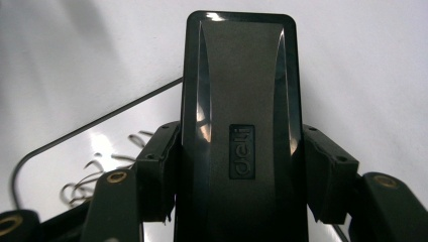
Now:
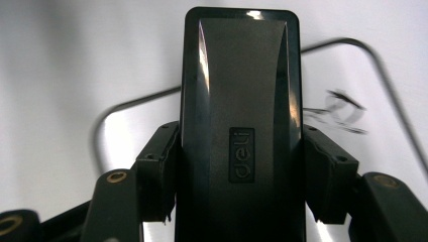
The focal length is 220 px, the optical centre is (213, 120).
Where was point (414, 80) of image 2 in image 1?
hidden
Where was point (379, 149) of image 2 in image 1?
hidden
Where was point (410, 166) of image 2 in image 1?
hidden
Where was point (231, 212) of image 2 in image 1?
moved
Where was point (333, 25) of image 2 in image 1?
hidden
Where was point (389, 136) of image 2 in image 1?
hidden
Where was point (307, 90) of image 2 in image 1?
hidden
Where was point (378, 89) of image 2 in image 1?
hidden
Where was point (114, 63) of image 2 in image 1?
[31, 118]
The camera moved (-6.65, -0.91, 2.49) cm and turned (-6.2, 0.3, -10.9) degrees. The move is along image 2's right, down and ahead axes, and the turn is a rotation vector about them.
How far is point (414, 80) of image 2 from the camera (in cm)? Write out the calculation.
Match in image 1: hidden, so can't triangulate
Depth by eye ≈ 12.7 cm
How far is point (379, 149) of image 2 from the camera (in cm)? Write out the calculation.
Match in image 1: hidden, so can't triangulate
Depth by eye ≈ 11.6 cm
